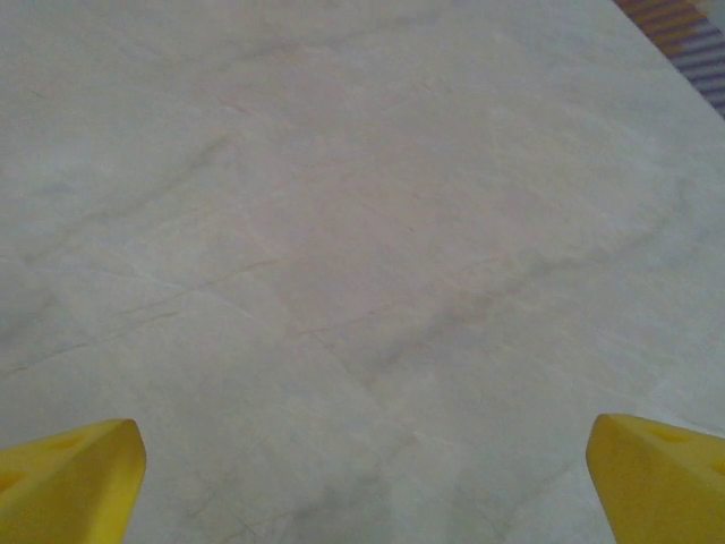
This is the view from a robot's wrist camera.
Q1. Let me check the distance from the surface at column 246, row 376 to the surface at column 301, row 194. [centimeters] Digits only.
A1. 8

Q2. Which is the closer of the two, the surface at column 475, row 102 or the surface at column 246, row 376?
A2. surface at column 246, row 376

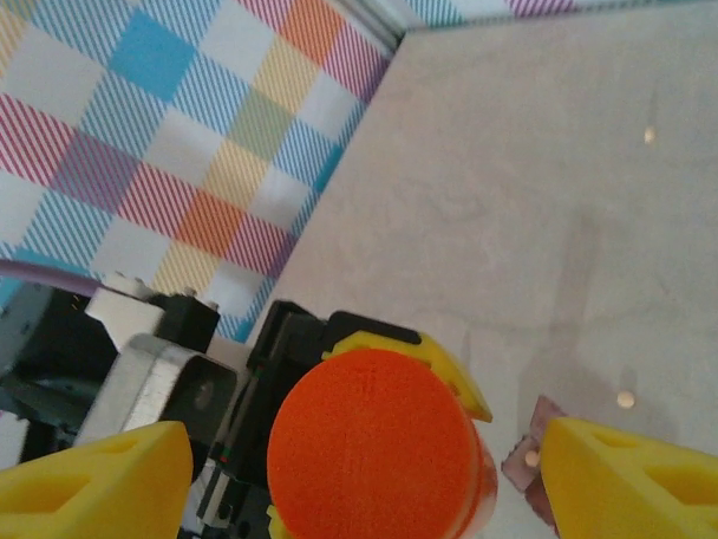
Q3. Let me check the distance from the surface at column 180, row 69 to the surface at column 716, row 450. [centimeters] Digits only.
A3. 71

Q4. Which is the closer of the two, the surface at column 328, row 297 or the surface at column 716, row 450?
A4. surface at column 716, row 450

